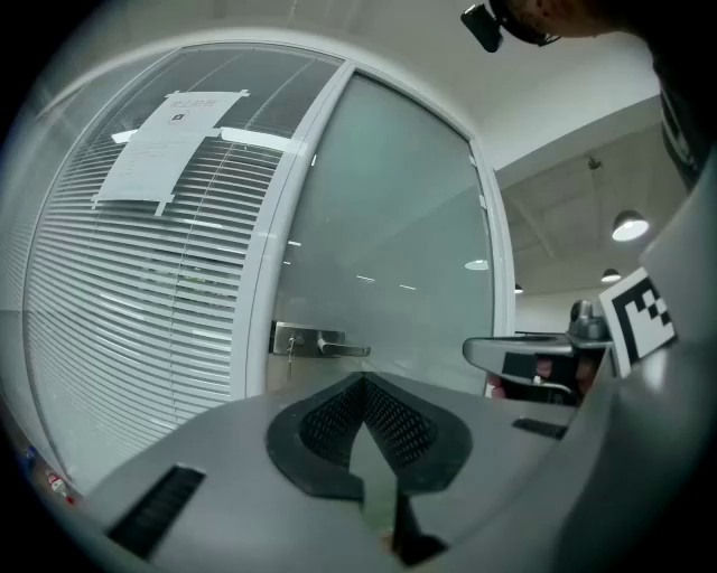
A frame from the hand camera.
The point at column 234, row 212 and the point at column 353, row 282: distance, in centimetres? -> 32.4 centimetres
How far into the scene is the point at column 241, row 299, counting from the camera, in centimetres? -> 27.9 centimetres
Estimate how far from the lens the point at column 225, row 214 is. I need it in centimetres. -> 29.4 centimetres
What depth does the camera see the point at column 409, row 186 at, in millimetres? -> 543 millimetres
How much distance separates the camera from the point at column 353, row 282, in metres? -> 0.427 metres
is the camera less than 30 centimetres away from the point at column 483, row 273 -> no
